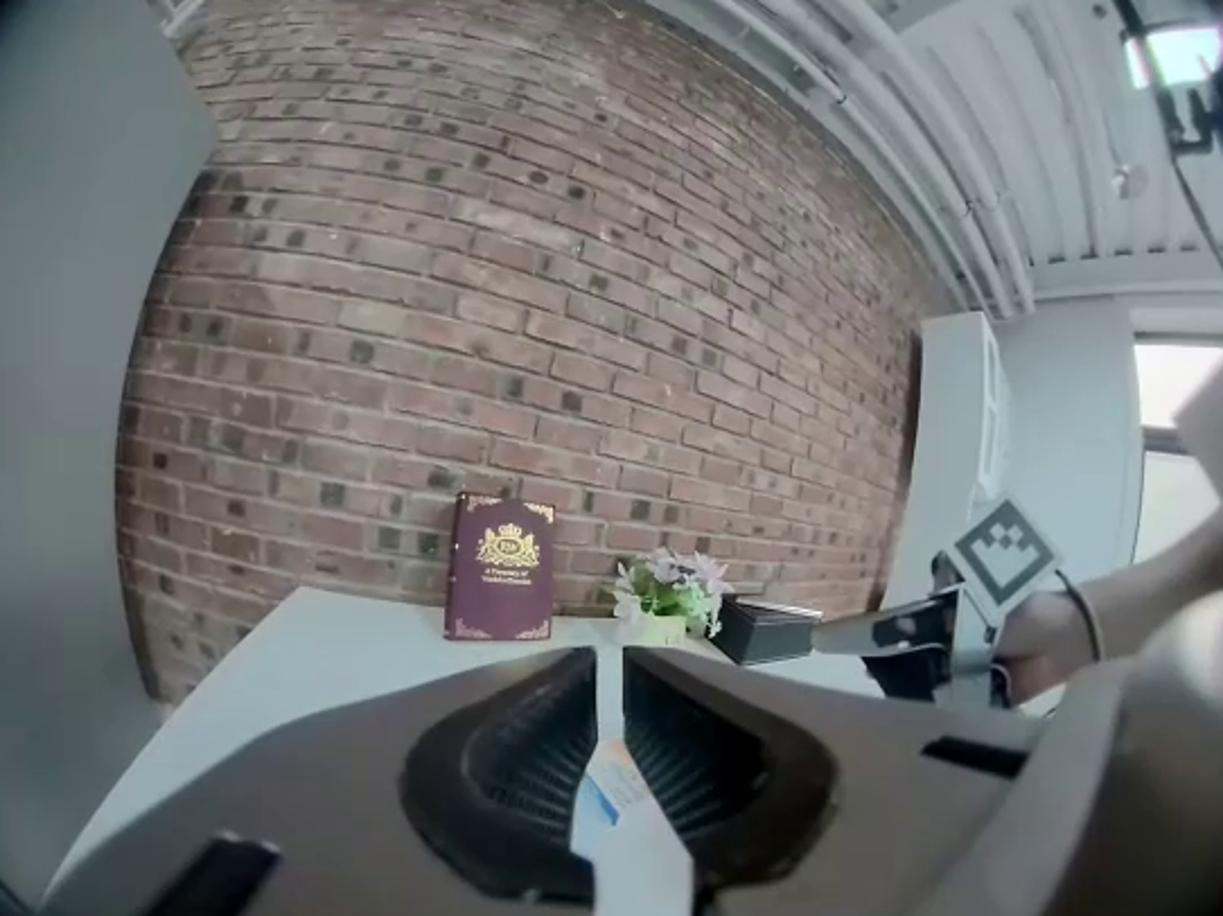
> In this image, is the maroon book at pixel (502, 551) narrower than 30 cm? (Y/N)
Y
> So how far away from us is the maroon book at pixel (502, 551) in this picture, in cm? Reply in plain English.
The camera sees the maroon book at pixel (502, 551) at a depth of 50.8 cm.
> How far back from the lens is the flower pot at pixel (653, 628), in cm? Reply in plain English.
The camera sees the flower pot at pixel (653, 628) at a depth of 52.3 cm.
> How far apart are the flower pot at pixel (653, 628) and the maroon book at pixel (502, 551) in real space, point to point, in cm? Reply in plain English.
The 3D distance between the flower pot at pixel (653, 628) and the maroon book at pixel (502, 551) comes to 27.2 cm.
